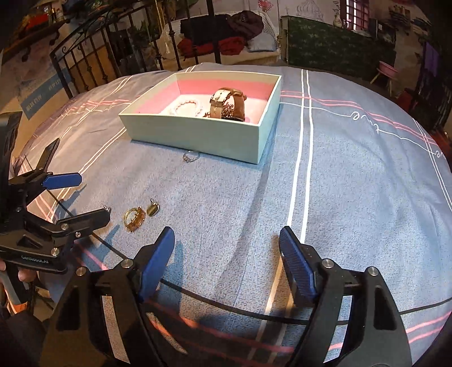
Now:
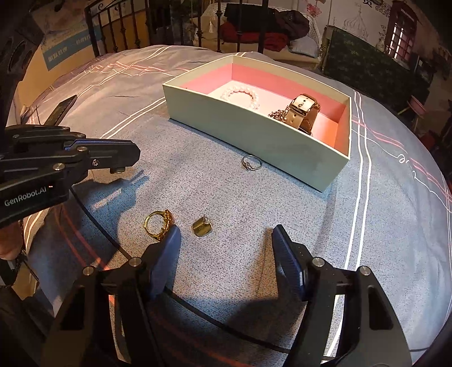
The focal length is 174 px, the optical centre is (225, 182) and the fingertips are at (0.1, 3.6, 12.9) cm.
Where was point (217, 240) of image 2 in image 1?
[164, 217]
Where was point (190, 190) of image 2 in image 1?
[145, 187]
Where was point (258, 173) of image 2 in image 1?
[196, 162]
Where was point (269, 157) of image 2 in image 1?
[204, 148]
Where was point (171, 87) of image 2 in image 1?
[126, 115]
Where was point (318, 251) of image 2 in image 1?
[253, 212]
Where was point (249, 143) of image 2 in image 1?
[187, 141]
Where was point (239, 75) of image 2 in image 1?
[186, 88]
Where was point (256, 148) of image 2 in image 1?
[192, 143]
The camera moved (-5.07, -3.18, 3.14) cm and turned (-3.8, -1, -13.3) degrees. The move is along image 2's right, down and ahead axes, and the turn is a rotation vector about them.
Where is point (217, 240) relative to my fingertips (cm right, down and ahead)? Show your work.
Same point in image 1: (164, 217)
Lens distortion: too large to triangulate
Depth by eye ≈ 11.7 cm
Right of the camera ≈ -0.5 cm
Down from the camera ≈ 4.1 cm
From the fingertips = (right, down, depth) − fingertips = (-0.5, 4.1, 11.7) − (0.1, 3.6, 12.9) = (-0.6, 0.5, -1.2) cm
Between the fingers? yes
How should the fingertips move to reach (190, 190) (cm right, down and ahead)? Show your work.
Same point in image 1: (145, 187)
Lens distortion: too large to triangulate
Depth by eye ≈ 14.0 cm
Right of the camera = (x − centre x) × depth ÷ focal length = (190 − 225) × 14.0 ÷ 174 = -2.8 cm
Down from the camera = (y − centre y) × depth ÷ focal length = (190 − 182) × 14.0 ÷ 174 = 0.6 cm
From the fingertips = (right, down, depth) − fingertips = (-2.8, 0.6, 14.0) − (0.1, 3.6, 12.9) = (-2.9, -3.0, 1.1) cm
Between the fingers? no
